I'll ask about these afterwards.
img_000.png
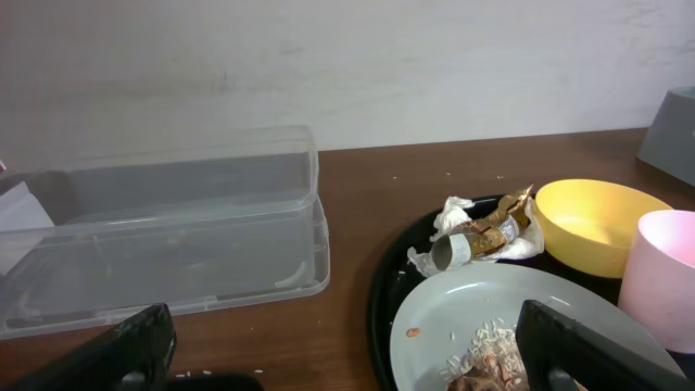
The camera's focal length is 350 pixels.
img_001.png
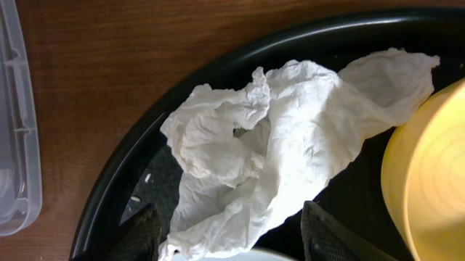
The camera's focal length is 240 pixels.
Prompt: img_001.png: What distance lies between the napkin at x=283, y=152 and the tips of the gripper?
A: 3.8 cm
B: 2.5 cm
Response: A

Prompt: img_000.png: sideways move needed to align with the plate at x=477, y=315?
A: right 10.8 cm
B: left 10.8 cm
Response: A

